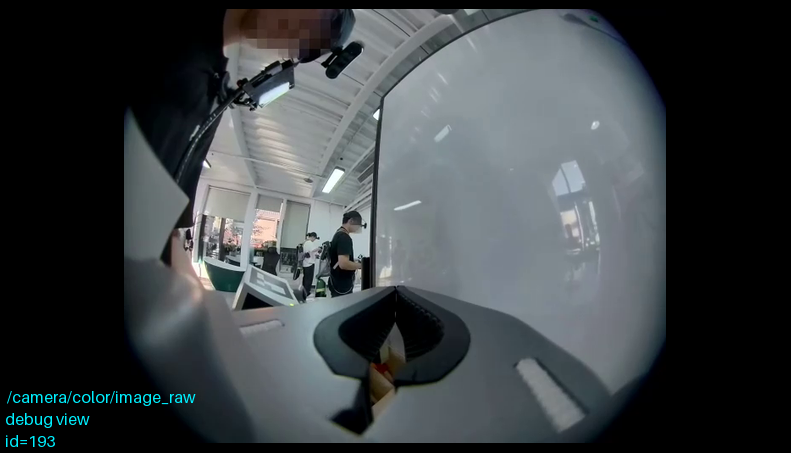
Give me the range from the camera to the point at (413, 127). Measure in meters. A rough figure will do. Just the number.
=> 0.2
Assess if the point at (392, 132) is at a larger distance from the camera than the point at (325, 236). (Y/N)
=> N
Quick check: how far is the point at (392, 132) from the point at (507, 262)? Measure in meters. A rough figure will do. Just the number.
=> 0.3
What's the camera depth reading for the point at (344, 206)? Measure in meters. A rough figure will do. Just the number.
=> 4.4
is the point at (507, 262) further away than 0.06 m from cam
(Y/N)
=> Y
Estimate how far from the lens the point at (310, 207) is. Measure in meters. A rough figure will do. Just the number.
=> 3.7
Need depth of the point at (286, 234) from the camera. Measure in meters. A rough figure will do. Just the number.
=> 3.1
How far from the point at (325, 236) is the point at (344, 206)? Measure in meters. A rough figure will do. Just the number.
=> 1.2
